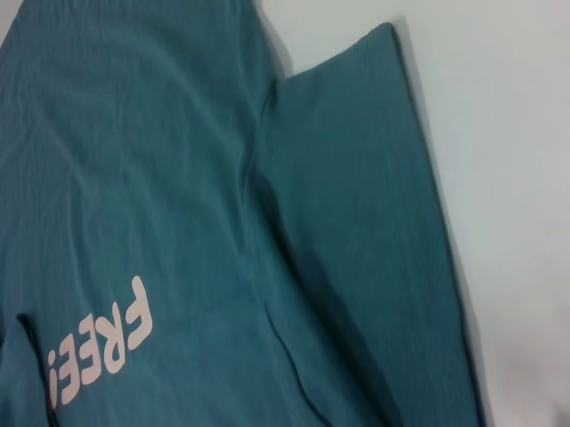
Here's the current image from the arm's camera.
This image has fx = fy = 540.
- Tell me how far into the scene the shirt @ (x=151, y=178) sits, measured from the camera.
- 40.2 centimeters
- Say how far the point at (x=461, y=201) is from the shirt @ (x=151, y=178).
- 25.0 centimeters
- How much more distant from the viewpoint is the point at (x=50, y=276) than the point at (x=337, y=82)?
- 23.1 centimeters
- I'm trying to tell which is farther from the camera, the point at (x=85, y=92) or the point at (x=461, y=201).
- the point at (x=85, y=92)
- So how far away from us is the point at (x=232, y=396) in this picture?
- 30.4 centimeters
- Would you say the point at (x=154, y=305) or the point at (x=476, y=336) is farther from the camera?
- the point at (x=154, y=305)
